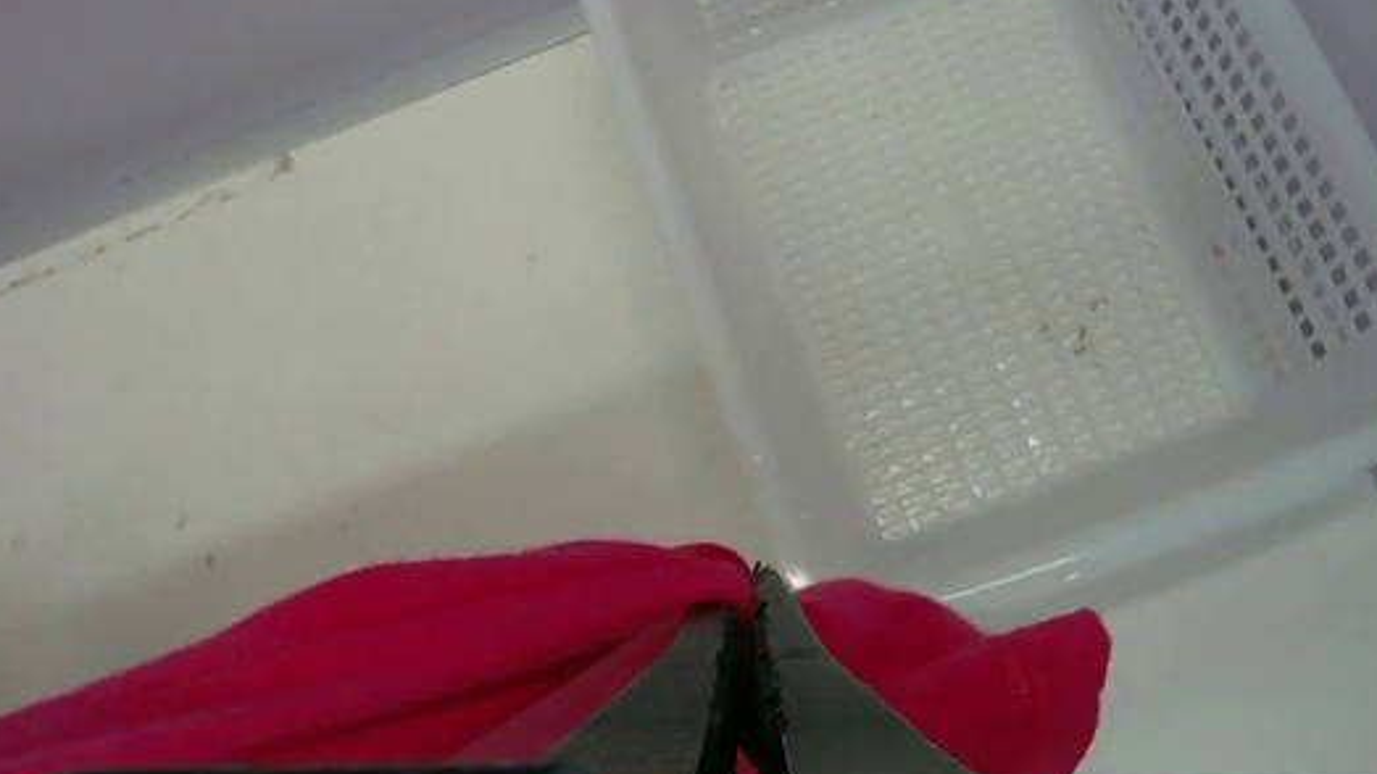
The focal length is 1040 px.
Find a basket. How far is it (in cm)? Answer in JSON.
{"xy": [1067, 288], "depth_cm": 49.6}
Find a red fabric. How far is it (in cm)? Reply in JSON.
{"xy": [477, 659], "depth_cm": 15.3}
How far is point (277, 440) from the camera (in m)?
0.53
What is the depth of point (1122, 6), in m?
0.49
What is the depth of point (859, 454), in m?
0.49
